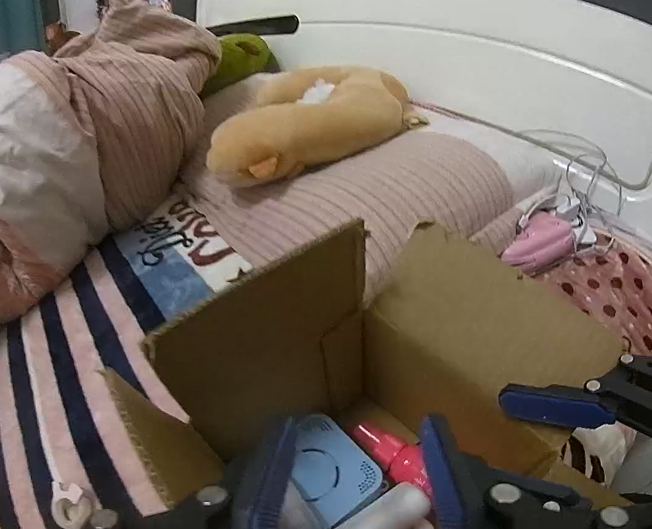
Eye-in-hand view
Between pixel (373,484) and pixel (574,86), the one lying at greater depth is pixel (574,86).
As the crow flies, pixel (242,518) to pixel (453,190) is 38.4 centimeters.
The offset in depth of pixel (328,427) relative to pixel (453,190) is -13.4 centimeters.
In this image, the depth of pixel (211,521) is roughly 6.3 centimeters.
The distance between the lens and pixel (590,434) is 24.9 centimeters.
